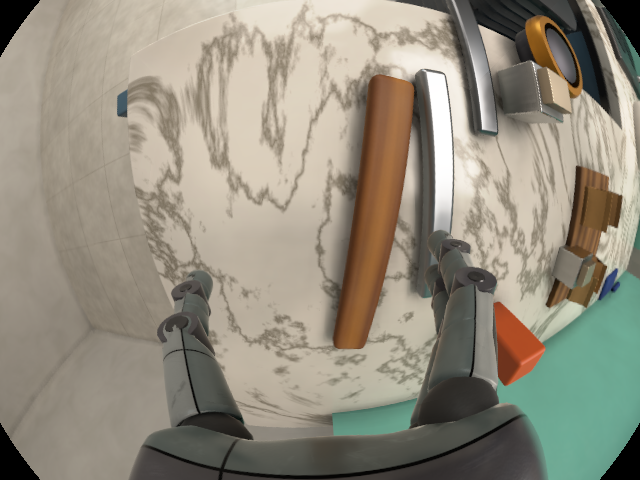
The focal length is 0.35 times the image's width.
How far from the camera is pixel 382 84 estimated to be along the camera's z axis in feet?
0.48

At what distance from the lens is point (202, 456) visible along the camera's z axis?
20 millimetres

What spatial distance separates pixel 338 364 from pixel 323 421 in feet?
0.70

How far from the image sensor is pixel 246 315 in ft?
0.81

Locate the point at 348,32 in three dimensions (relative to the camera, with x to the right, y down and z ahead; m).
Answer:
(0.027, -0.198, 0.145)

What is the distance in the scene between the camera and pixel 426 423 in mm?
30

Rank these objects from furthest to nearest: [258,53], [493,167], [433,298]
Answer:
[493,167]
[258,53]
[433,298]

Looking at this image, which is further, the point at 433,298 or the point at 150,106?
the point at 150,106

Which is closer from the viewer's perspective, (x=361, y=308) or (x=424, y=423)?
(x=424, y=423)

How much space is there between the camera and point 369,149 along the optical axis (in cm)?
16.7

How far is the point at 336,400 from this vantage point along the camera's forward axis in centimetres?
32.0

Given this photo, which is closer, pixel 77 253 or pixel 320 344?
pixel 320 344

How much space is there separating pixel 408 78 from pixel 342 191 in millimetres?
134

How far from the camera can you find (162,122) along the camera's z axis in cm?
16.7

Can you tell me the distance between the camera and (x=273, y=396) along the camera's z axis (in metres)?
0.31

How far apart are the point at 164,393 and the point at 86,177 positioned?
1711 millimetres

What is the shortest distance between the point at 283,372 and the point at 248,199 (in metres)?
0.25

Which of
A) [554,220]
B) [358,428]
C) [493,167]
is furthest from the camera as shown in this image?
[358,428]

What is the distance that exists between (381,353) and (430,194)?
0.22 meters

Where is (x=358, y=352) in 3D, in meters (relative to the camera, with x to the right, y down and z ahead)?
(0.053, 0.154, 0.274)

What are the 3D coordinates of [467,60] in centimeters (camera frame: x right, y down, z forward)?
(15.5, -18.9, 14.1)

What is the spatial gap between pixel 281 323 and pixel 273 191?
0.15 metres

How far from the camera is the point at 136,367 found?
117.5 cm
